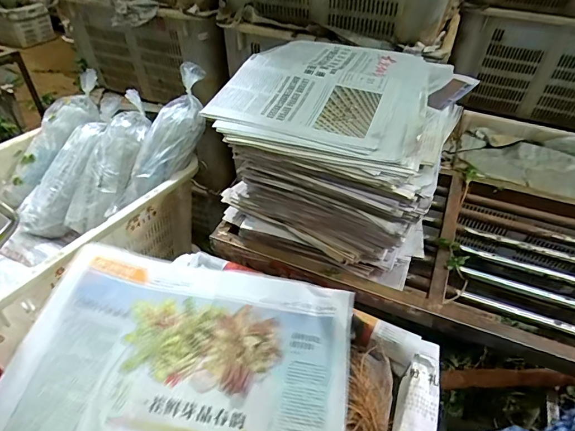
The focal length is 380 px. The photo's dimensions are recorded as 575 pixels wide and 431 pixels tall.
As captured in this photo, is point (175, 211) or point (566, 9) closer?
point (175, 211)

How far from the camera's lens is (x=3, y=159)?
39.90 inches

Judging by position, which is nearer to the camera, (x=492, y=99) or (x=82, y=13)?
(x=82, y=13)

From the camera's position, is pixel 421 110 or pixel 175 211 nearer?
pixel 421 110

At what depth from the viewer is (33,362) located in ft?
1.425

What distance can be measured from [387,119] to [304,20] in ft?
1.834

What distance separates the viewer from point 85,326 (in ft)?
1.553

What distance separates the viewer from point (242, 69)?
26.31 inches

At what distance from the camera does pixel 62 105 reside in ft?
3.383

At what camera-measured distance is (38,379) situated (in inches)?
16.78

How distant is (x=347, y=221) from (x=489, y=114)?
1098 mm

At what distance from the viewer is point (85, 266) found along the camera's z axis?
50.9 cm

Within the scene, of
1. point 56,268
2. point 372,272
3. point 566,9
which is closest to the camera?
point 372,272

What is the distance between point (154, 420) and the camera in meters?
0.427

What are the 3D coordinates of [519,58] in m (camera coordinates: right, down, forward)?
(0.837, -0.566, 1.362)

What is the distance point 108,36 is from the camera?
1.315 metres

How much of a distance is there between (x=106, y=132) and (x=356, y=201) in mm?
726

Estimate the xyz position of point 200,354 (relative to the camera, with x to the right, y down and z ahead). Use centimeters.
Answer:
(-10.9, 17.4, 47.1)

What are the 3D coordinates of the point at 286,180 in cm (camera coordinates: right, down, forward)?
(-0.1, -5.4, 58.4)

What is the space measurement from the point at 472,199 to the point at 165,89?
110.1cm

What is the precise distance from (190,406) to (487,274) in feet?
1.827

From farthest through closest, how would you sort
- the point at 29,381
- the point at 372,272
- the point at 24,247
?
the point at 24,247 → the point at 372,272 → the point at 29,381

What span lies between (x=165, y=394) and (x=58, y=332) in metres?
0.152
